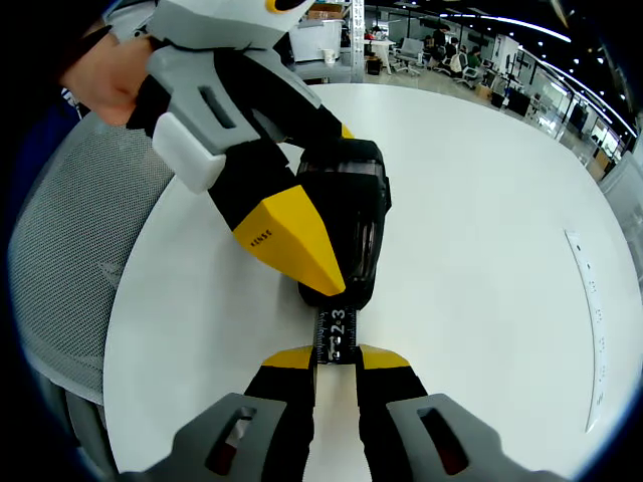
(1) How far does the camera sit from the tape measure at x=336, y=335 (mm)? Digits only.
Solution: 111
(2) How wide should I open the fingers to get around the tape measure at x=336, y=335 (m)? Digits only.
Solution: 0.022
